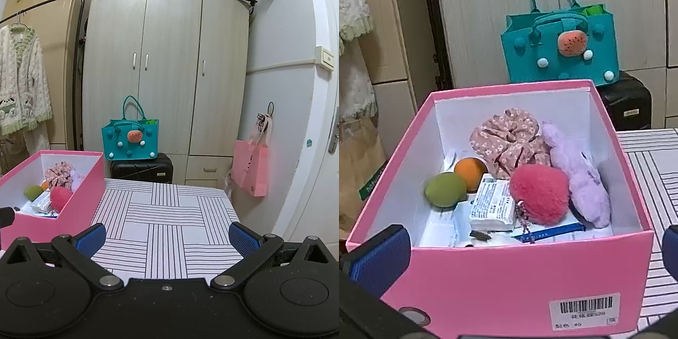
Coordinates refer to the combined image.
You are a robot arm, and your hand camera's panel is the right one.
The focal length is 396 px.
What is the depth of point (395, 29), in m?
1.186
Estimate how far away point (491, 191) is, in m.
0.390
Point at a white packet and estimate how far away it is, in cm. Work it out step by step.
Pixel: (493, 207)
Opposite edges: (472, 203), (514, 203)
Size in pixels = 514 − 472 = 42 px
Physical size ≈ 4.1 cm
Depth = focal length × physical size / size in pixels = 396 × 4.1 / 42 = 38.7 cm
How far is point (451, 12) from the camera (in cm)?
107.8
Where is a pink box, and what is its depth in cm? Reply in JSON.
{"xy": [506, 286], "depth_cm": 23.9}
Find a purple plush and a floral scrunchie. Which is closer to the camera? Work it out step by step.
Purple plush: pixel (581, 174), depth ≈ 38.5 cm
Floral scrunchie: pixel (508, 140), depth ≈ 42.6 cm
Depths: 38.5 < 42.6
Closer to the camera: purple plush
